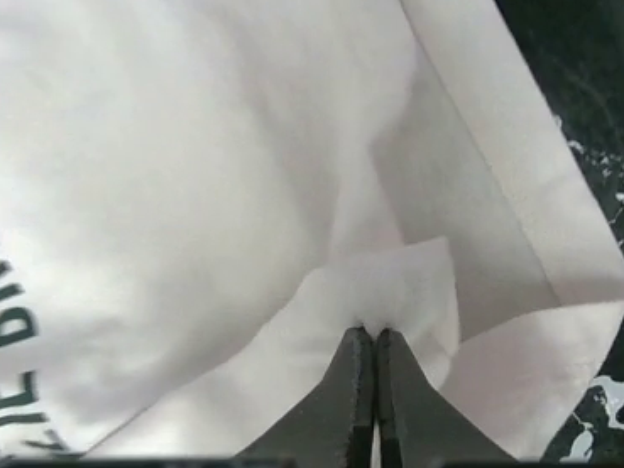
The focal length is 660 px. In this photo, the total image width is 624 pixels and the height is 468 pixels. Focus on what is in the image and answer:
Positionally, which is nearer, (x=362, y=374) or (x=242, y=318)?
(x=362, y=374)

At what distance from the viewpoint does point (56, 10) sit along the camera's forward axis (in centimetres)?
23.0

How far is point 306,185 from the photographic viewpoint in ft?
0.74

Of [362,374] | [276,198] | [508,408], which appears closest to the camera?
[362,374]

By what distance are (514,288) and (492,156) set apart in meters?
0.05

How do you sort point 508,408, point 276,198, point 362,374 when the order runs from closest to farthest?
point 362,374 → point 508,408 → point 276,198

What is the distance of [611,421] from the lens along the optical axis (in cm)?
22.5

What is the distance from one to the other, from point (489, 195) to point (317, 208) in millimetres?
58

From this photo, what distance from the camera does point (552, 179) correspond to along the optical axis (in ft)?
0.70

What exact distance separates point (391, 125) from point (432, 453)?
15.3cm

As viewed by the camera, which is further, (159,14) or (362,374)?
(159,14)

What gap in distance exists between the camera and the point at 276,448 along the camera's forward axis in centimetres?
8.3

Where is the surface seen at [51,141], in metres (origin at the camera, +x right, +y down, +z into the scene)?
(-0.088, -0.032, 0.238)

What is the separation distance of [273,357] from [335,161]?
6.9 centimetres

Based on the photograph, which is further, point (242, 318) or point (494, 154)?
point (242, 318)

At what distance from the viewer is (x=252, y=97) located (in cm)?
22.5

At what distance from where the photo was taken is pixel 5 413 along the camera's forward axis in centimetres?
25.2

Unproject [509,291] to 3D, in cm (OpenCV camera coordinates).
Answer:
(6.8, 2.0, 22.1)

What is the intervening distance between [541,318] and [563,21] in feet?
0.31

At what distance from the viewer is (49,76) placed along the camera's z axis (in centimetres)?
23.5

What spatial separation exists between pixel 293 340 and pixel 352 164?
0.06 m

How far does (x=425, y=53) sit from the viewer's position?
0.699 ft

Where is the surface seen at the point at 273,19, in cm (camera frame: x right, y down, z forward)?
(-1.2, -6.9, 22.0)
